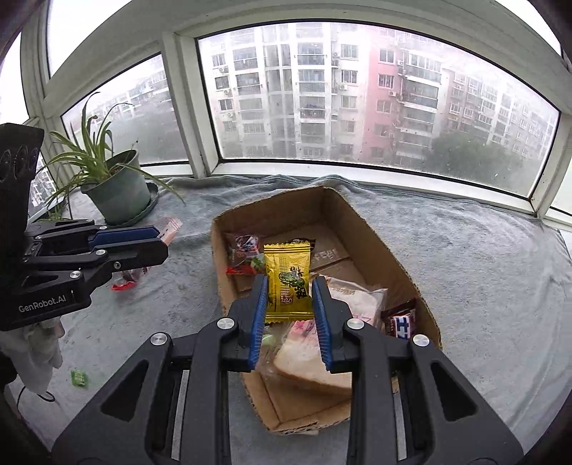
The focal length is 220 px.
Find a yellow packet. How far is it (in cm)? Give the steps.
Pixel: (286, 262)
Edge pixels: (285, 243), (289, 320)
Span in pixels = √((289 - 285)² + (320 - 243)²) = 77 px
Real span ≈ 4.4 cm
Distance from the camera = focal length × real span / span in pixels = 220 × 4.4 / 77 = 12.6 cm
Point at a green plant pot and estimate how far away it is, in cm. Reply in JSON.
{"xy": [120, 197], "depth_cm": 32.6}
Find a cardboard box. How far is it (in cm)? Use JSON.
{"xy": [348, 250], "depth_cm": 28.2}
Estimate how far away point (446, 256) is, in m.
0.27
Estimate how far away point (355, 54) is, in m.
0.26
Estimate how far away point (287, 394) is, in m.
0.17
